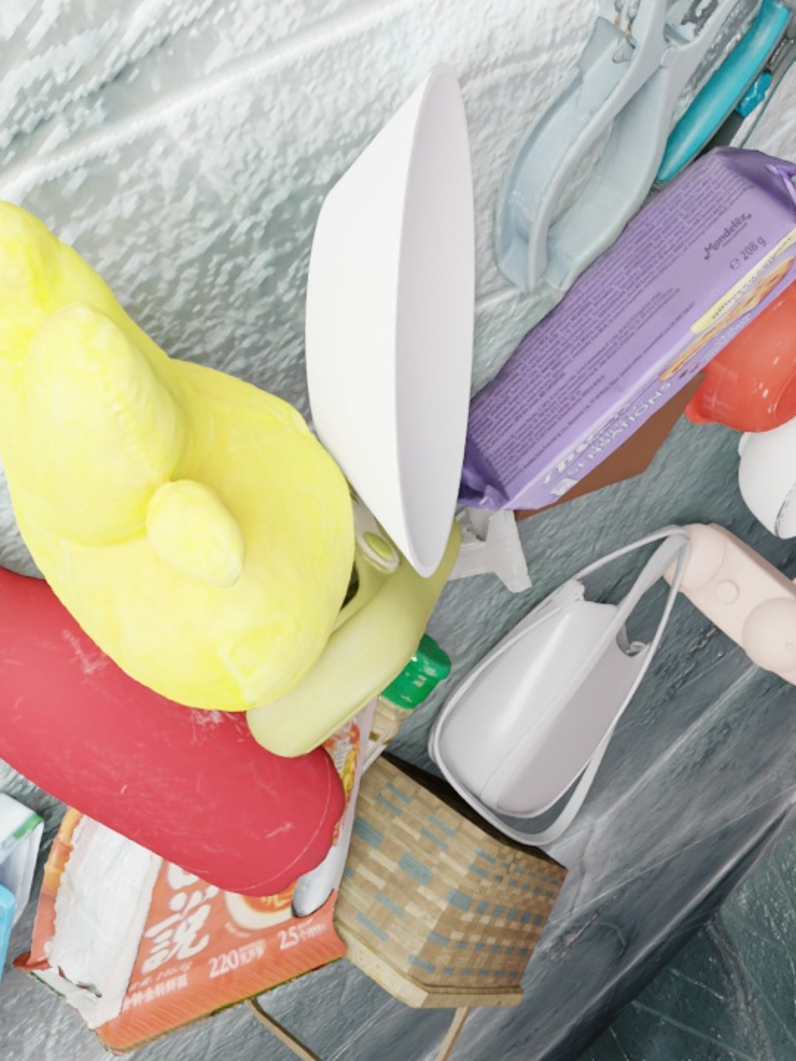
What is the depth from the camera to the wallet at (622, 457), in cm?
76.5
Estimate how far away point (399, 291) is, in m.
0.454
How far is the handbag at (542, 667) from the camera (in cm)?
88.4
